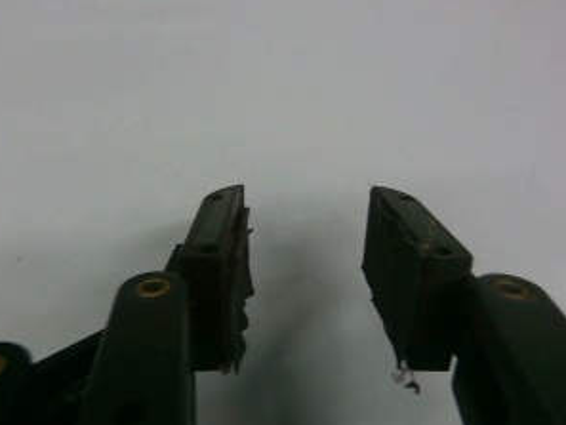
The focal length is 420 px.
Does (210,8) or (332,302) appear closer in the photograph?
(332,302)

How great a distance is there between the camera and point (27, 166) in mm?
140

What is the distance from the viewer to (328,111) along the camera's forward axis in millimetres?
161

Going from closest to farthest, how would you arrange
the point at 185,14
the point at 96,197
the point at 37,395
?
the point at 37,395, the point at 96,197, the point at 185,14

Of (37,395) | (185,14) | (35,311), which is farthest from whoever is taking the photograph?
(185,14)

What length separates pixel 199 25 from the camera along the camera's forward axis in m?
0.183

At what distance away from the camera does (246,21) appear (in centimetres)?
18.5

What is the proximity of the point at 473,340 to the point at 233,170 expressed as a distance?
97 mm

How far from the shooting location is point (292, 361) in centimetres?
11.4

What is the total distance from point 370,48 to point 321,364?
13.5 cm

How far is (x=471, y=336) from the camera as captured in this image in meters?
0.069

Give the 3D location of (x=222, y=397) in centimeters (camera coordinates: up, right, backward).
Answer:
(-4.9, -1.6, -10.8)

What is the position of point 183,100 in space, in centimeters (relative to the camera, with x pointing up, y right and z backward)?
(4.4, -3.9, -16.0)

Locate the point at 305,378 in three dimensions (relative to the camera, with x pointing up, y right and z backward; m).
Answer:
(-0.045, 0.006, -0.112)

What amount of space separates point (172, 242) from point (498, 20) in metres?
0.182

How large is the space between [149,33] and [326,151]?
0.319 feet

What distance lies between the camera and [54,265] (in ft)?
0.405

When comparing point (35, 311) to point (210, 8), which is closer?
point (35, 311)

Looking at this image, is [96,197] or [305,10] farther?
[305,10]

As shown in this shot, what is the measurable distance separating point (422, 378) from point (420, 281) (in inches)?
2.04

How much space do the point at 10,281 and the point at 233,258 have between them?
8.0 centimetres

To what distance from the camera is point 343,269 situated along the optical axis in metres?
0.128

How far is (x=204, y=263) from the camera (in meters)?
0.075
